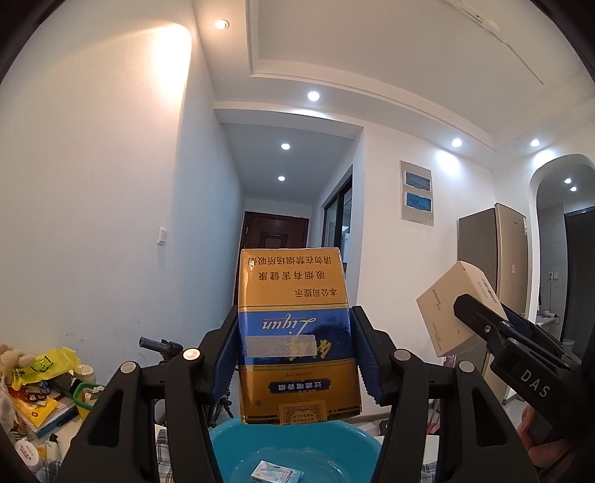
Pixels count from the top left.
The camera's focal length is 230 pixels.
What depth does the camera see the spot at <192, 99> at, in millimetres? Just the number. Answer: 1123
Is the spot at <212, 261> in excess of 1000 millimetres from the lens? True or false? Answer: True
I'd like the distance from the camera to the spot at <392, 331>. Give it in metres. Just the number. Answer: 1.51
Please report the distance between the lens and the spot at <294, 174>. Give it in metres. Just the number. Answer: 2.94
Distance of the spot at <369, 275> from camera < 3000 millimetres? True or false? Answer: True
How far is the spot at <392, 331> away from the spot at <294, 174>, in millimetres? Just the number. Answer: 2282
